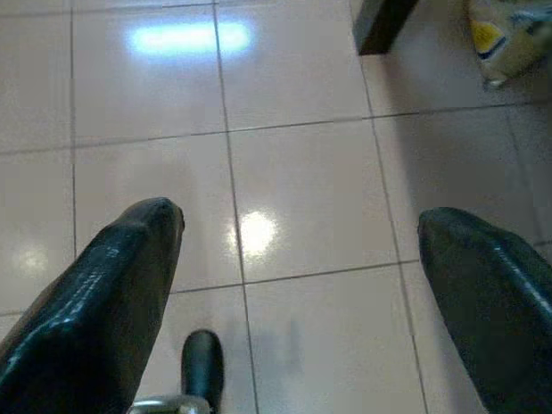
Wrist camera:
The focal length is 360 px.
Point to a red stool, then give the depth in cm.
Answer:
not in frame
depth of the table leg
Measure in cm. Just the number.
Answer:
65.2
